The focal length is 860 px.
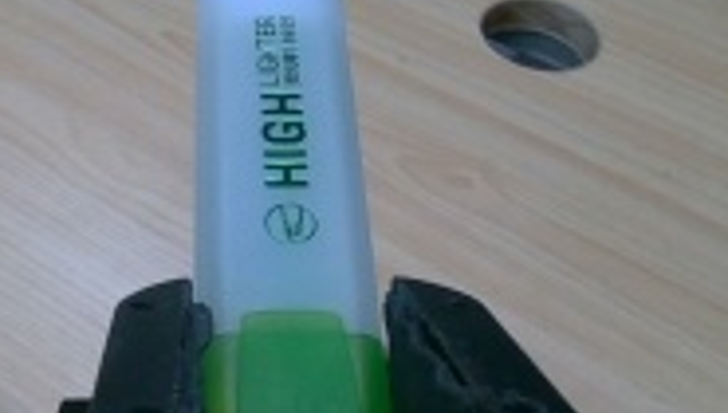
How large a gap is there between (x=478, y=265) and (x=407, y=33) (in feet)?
0.40

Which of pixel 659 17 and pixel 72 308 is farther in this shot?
pixel 659 17

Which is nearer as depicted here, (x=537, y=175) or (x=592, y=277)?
(x=592, y=277)

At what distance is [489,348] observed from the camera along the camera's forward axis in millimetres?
85

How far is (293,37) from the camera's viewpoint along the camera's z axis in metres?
0.14

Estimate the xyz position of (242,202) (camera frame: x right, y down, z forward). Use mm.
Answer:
(-16, 0, 112)

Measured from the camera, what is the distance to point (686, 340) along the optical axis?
11.42 inches

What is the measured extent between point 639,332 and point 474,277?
5.4 centimetres

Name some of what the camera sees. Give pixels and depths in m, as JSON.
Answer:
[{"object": "green highlighter", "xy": [293, 304], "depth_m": 0.098}]

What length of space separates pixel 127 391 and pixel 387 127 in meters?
0.27

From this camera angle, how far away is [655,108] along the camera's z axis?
363 millimetres

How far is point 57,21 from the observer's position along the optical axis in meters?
0.35

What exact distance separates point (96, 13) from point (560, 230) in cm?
20.8

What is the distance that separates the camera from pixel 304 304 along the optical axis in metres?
0.10

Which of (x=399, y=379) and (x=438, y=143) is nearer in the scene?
(x=399, y=379)

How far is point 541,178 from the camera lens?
1.078 feet

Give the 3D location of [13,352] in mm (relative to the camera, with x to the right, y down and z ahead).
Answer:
(-108, 45, 249)

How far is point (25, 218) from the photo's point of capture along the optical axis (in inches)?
11.14
